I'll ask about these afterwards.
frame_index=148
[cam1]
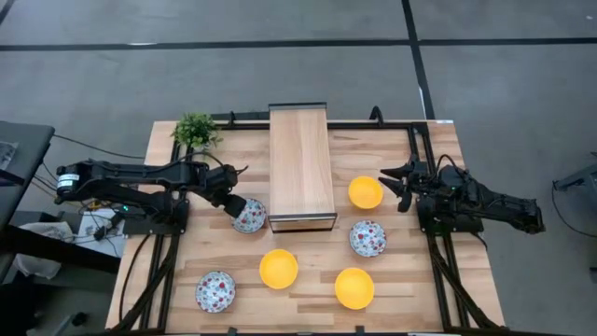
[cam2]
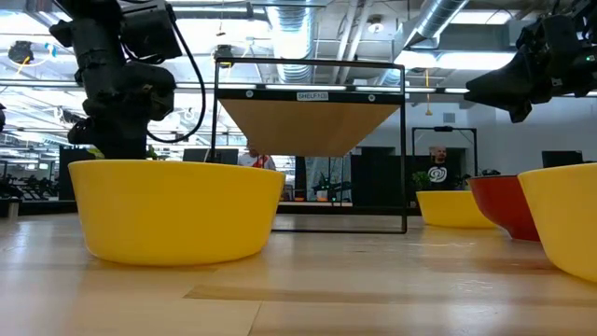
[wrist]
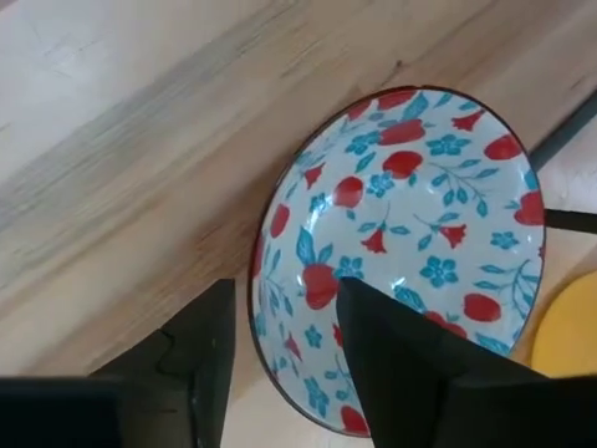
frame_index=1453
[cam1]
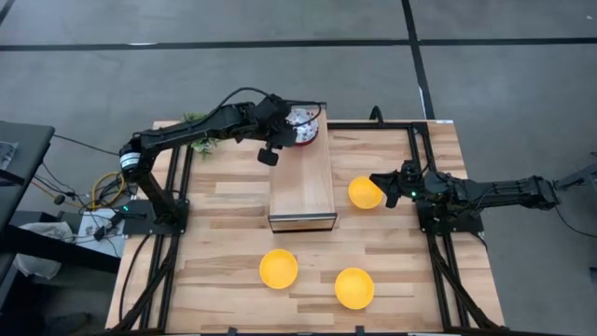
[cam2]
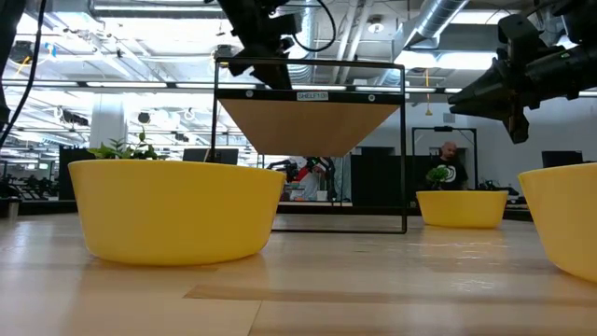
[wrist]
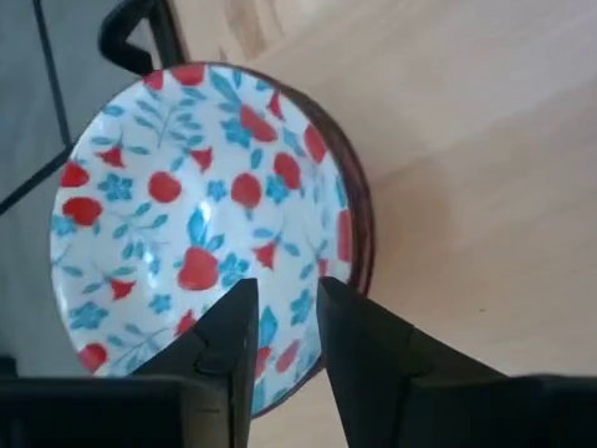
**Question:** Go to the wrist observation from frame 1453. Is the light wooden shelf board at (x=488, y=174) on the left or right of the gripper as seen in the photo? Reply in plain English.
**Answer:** Right!

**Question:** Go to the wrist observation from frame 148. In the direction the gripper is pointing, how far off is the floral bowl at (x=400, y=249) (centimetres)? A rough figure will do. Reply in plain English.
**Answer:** 6 centimetres or so.

